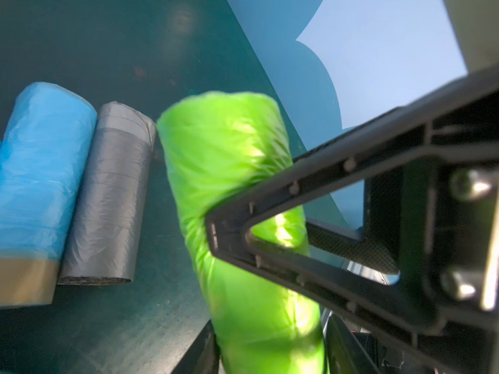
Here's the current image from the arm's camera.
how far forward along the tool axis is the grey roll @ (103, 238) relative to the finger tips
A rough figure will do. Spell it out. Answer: sixty-four millimetres
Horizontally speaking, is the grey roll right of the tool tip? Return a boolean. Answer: false
